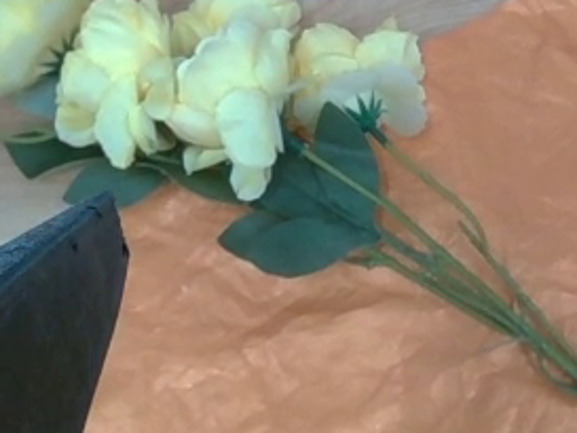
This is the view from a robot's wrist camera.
Question: Compute the depth of the surface at [463, 256] in camera coordinates. Tell me briefly.
Answer: I'd say 362 millimeters.

Question: Quick check: how far is the surface at [75, 28] from the surface at [47, 129]? Tell me briefly.
Answer: About 45 millimeters apart.

Question: The surface at [119, 358] is how far from the camera? Tell me briefly.
Answer: About 368 millimeters from the camera.

Question: Is the surface at [480, 22] less than 700 millimeters out from the lens? (yes/no)
Answer: Yes

Question: depth of the surface at [47, 129]
Tell me briefly.
Answer: It's about 388 millimeters away.

Question: The surface at [499, 89] is less than 150 millimeters from camera, true? (yes/no)
Answer: No

Question: I want to know how far the surface at [499, 89] is from the surface at [480, 22]. Tell me briefly.
Answer: They're about 32 millimeters apart.

